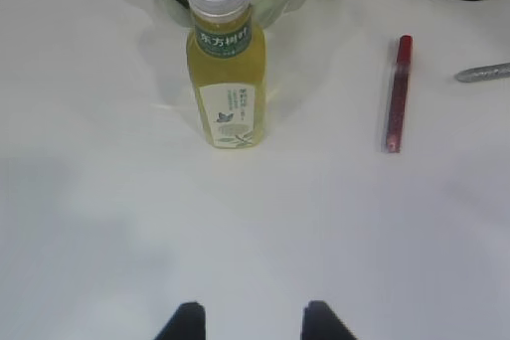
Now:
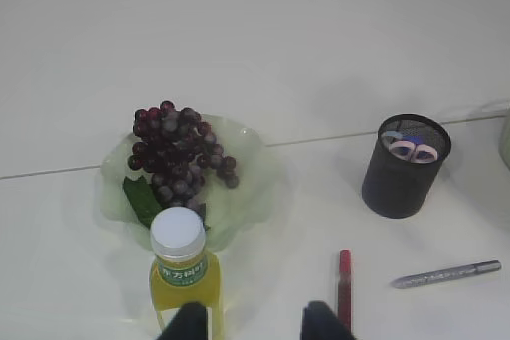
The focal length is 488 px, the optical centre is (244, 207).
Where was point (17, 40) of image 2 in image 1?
out of view
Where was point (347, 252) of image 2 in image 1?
[409, 38]
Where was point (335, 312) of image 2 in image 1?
[387, 106]
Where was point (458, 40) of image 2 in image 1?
out of view
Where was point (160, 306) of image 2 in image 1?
[199, 83]
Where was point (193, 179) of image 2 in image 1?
out of view
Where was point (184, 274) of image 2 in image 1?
[225, 41]
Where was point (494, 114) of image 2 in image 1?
out of view
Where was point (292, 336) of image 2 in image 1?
[338, 129]
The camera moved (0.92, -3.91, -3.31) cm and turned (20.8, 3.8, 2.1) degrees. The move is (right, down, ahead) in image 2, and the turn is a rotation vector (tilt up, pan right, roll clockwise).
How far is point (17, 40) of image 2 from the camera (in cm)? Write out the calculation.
Match in image 1: out of view, so can't triangulate
Estimated depth ≈ 84.2 cm
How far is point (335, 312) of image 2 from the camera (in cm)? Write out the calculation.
Match in image 1: (387, 106)
Lens distortion: small
Corrected for the turn = (387, 106) rotated by (-20.8, -3.8, -2.1) degrees = (351, 281)
Parallax in y = 281 - 312 = -31 px
Pixels from centre = 281 - 207 = 74 px
Depth = (focal length * move down - pixels from centre * move ahead) / parallax = (488 * (-3.91) - 74 * (-3.31)) / (-31) = (-1908.08 - (-244.94)) / (-31) = -1663.14 / (-31) = 53.6 cm
